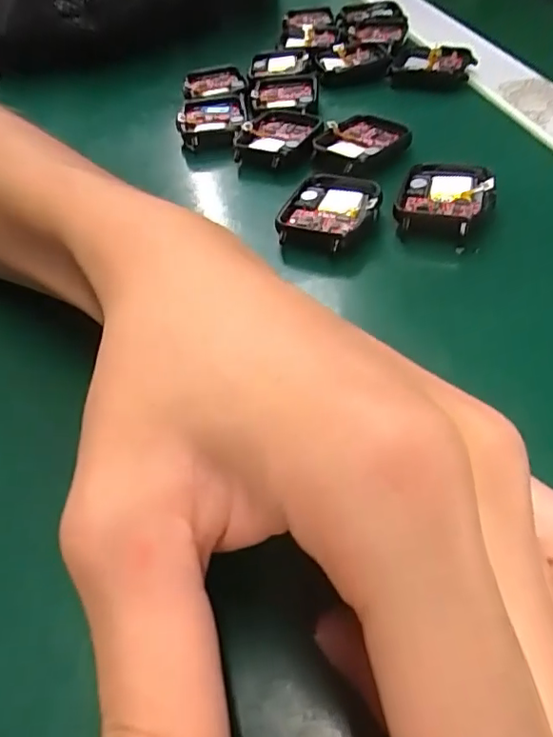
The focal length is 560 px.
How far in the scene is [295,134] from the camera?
28.7cm

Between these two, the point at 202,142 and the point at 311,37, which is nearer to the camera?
the point at 202,142

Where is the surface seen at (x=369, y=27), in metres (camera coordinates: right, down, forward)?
(0.064, -0.235, 0.384)

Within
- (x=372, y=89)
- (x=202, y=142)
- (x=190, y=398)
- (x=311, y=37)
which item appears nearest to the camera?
(x=190, y=398)

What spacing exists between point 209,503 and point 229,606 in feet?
0.181

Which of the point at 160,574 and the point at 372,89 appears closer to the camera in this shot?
the point at 160,574

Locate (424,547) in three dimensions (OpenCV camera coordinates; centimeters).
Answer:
(2.0, 2.4, 7.5)

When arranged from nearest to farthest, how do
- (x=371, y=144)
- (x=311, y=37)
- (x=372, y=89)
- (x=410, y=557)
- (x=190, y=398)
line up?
(x=410, y=557) < (x=190, y=398) < (x=371, y=144) < (x=372, y=89) < (x=311, y=37)

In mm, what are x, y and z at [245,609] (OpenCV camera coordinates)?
(-8, 61, 141)

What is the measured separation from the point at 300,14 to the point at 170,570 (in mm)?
432

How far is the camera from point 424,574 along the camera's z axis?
7.4 centimetres

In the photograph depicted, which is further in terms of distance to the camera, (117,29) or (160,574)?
(117,29)

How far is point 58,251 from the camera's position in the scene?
162 mm

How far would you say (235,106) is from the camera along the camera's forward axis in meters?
0.314

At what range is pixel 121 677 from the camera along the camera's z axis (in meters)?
0.087

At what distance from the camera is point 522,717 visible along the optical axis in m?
0.069

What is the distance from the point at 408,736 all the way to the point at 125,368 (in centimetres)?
8.1

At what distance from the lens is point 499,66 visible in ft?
1.083

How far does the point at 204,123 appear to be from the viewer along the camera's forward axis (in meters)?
0.304

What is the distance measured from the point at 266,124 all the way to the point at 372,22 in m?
0.162

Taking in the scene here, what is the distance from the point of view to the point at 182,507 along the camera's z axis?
98 millimetres

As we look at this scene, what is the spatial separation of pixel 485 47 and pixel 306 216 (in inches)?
7.86
